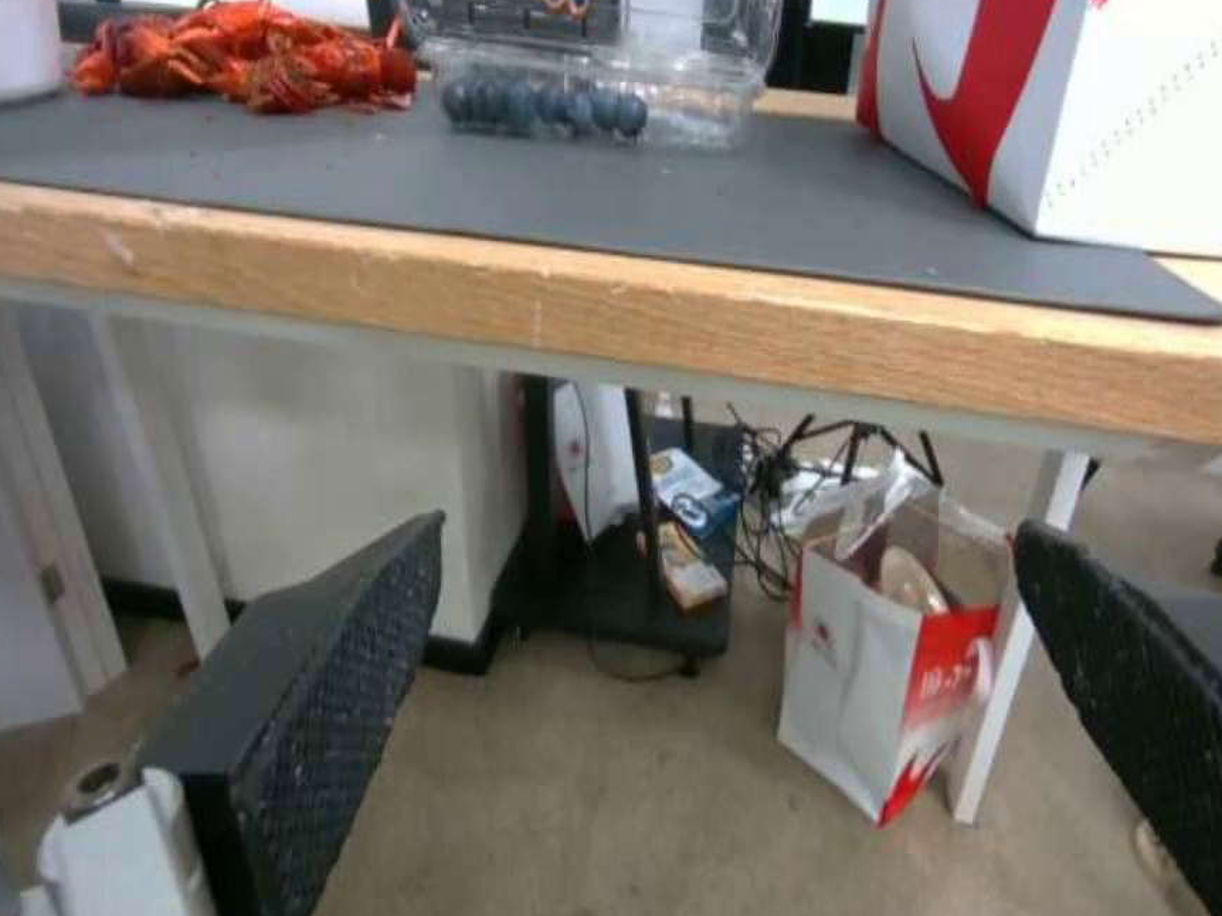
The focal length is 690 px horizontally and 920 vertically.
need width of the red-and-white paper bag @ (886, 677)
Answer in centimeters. approx. 28.9 centimeters
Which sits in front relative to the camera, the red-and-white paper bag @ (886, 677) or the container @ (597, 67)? the container
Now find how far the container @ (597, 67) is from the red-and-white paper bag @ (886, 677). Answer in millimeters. approx. 767 millimeters
